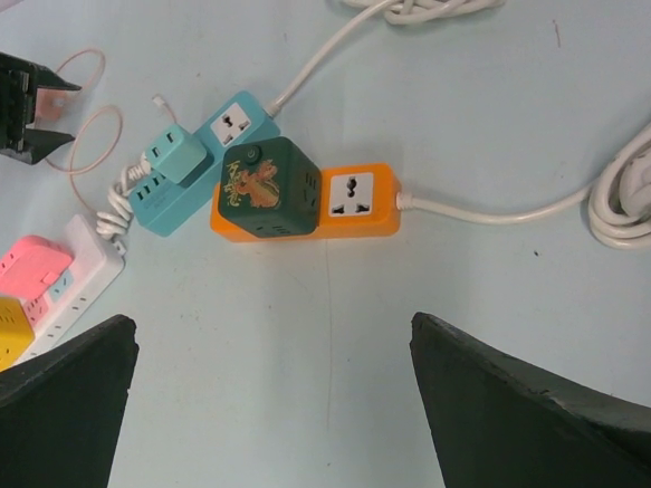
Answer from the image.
The real-world width of the dark green cube adapter located at (x=271, y=179) is close to 76 mm.
Out of the dark green cube adapter located at (x=271, y=179) and the teal power strip located at (x=166, y=200), the one further from the camera is the teal power strip.
The segment joining the dark green cube adapter located at (x=271, y=179) and the teal power strip located at (x=166, y=200) has a length of 160 mm.
